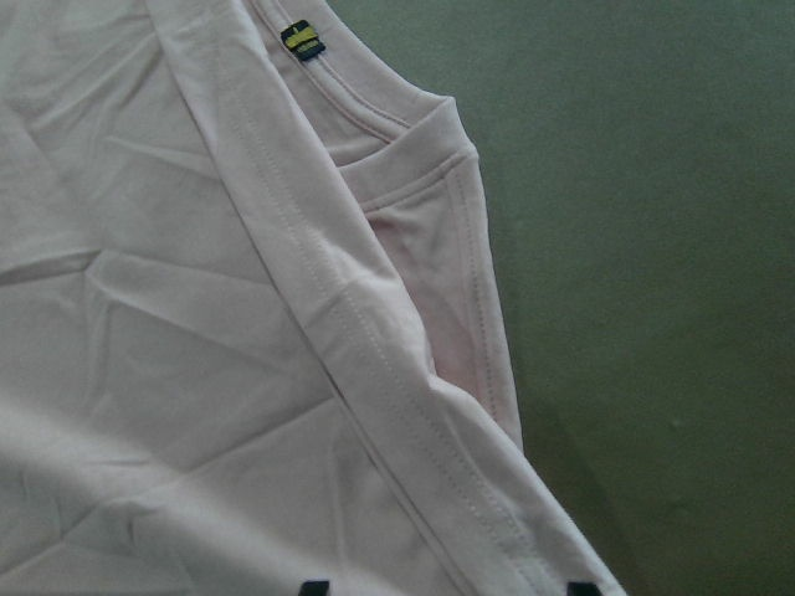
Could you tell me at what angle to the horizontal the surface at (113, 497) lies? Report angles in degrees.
1
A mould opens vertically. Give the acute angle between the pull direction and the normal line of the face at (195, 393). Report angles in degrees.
0
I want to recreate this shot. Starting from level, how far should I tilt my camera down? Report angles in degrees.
75
